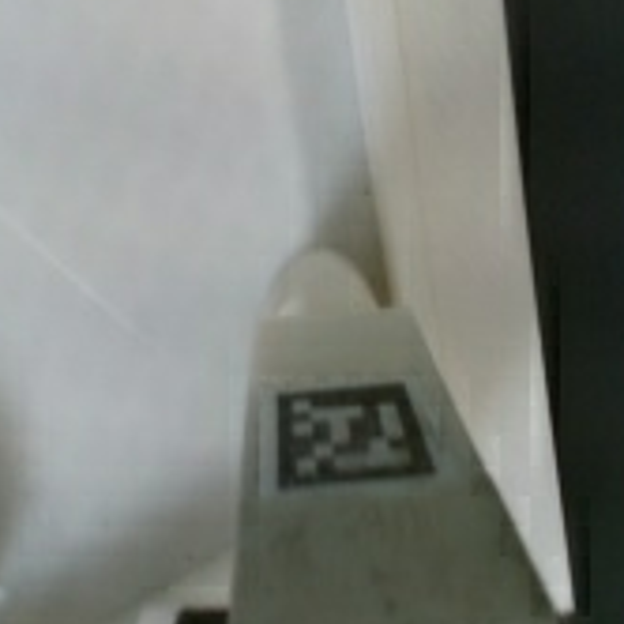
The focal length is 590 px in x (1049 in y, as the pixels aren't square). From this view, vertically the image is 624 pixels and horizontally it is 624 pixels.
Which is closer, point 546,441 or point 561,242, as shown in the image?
point 546,441

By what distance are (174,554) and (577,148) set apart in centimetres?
11.6

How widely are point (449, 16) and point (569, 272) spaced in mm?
58

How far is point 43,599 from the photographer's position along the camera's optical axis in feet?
0.49

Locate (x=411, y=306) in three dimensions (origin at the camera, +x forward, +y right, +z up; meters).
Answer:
(0.123, 0.021, 0.001)

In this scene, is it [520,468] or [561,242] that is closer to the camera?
[520,468]

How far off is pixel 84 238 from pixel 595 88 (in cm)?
12.5

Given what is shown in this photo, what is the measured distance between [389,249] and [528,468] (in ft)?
0.13

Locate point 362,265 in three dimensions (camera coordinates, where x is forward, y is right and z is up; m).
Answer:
(0.144, 0.012, 0.006)

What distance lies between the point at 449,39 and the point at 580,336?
65 mm

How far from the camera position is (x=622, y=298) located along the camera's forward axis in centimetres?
15.2

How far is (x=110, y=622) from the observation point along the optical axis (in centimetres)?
15.1

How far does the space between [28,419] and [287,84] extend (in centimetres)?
7.7

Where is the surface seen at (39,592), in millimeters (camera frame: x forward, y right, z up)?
(150, -68, -39)

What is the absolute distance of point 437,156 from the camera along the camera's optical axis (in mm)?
120

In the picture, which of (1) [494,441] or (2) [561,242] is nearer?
(1) [494,441]

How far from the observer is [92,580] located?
0.15m

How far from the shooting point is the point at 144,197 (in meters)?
0.14

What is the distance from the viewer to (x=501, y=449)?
128 millimetres

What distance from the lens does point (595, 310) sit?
152 mm

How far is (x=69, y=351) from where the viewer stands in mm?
144
